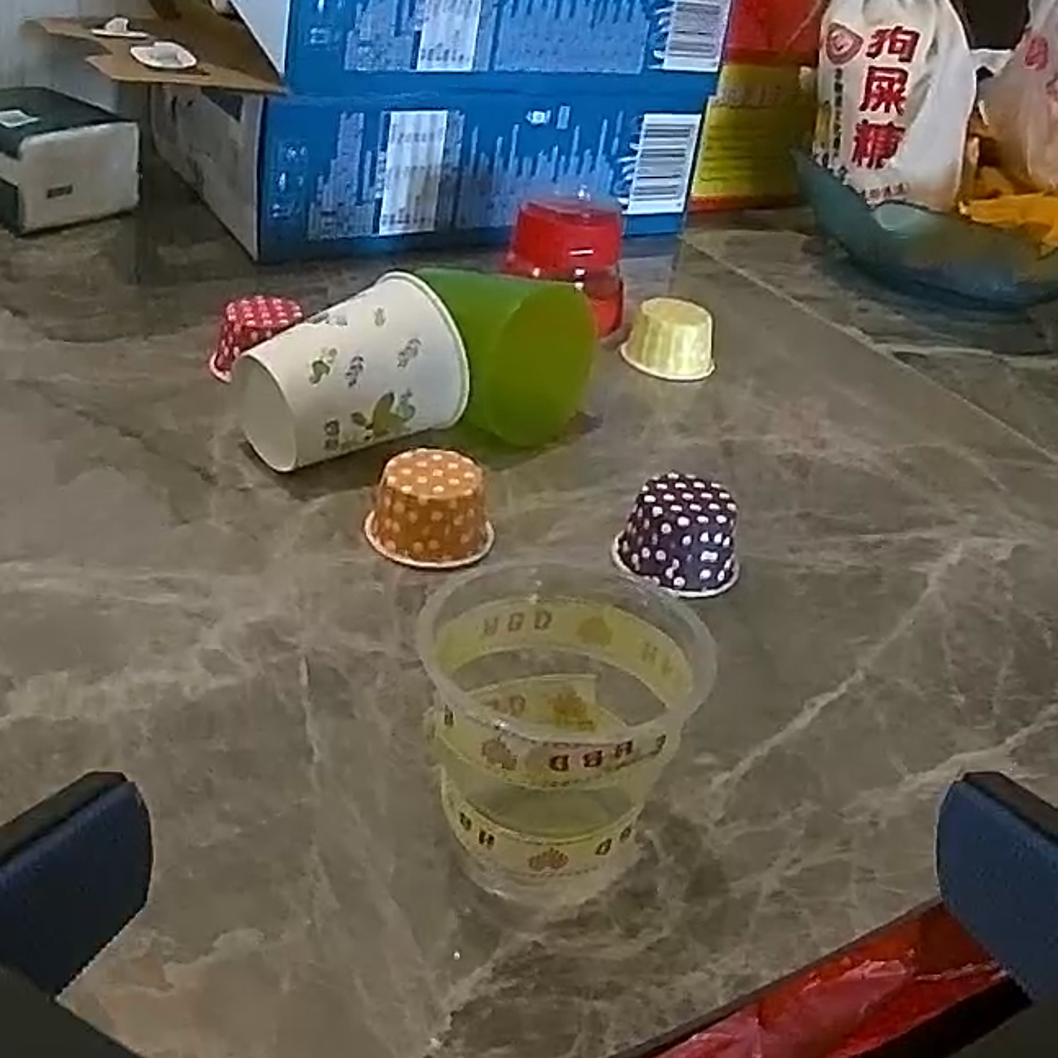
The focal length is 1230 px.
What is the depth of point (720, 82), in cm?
81.3
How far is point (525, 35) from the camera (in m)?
0.68
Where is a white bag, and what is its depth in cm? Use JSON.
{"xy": [900, 71], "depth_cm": 70.2}
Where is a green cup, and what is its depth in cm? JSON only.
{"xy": [527, 329], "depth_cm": 50.5}
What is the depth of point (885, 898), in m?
0.33
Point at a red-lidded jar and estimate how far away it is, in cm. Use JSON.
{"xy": [563, 241], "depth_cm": 60.6}
